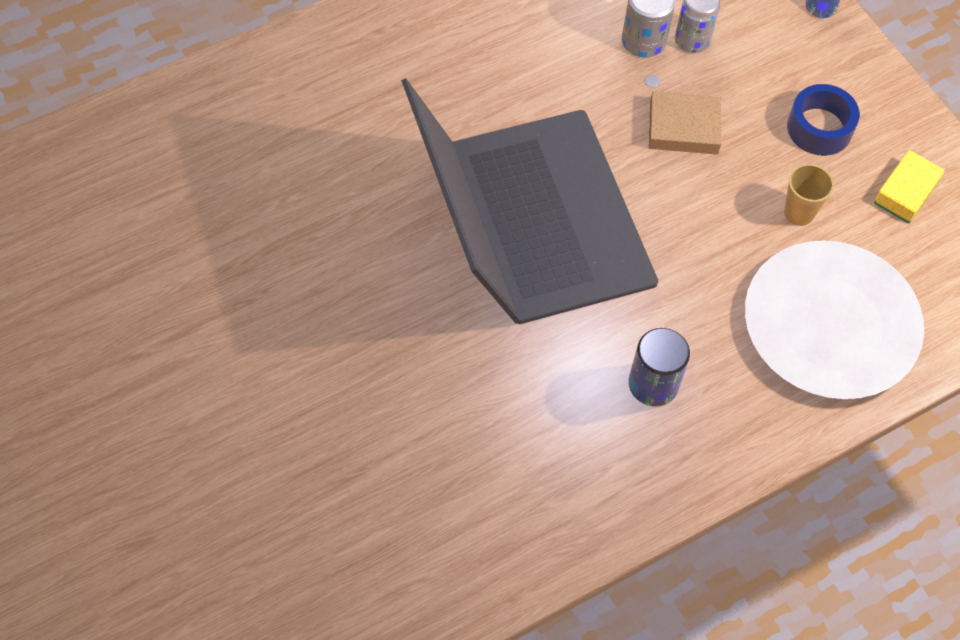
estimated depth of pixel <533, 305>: 2.27 m
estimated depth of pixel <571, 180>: 2.38 m
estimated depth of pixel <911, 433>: 3.10 m
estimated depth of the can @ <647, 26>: 2.43 m
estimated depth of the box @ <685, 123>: 2.41 m
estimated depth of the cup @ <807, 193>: 2.37 m
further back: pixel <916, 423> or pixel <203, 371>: Pixel <916, 423>
